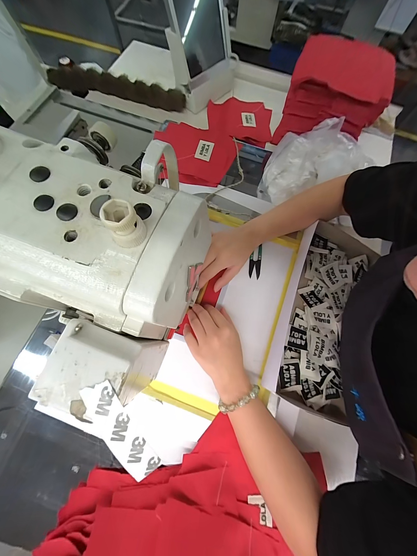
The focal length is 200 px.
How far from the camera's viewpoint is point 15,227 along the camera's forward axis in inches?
4.80

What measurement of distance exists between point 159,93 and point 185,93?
0.066 m

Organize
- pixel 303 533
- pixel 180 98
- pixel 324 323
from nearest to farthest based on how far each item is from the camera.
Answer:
pixel 303 533
pixel 324 323
pixel 180 98

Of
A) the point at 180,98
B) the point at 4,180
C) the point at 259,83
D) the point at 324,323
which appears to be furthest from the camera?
the point at 259,83

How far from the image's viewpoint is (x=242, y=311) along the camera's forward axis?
14.81 inches

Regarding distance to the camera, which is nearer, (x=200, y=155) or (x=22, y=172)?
(x=22, y=172)

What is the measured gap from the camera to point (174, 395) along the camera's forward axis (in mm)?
328

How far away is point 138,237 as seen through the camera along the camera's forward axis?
11.6 cm

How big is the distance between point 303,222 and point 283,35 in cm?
228.5

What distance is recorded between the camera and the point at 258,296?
0.386 meters

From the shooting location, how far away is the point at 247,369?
343 millimetres

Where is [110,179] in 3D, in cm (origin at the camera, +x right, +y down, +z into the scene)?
(-6.4, -6.5, 13.4)

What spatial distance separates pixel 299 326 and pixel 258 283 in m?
0.103

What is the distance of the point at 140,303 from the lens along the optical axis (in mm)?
118

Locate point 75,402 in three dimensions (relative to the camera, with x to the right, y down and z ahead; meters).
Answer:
(-0.070, 0.065, 0.107)

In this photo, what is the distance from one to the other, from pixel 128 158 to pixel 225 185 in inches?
11.63

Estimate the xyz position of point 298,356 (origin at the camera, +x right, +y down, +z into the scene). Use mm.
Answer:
(147, 128, 332)

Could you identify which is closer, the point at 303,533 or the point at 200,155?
the point at 303,533

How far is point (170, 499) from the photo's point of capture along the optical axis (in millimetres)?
270

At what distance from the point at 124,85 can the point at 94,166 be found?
0.577 m

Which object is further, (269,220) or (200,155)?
(200,155)

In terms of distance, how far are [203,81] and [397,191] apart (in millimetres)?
497

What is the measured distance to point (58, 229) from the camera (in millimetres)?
122
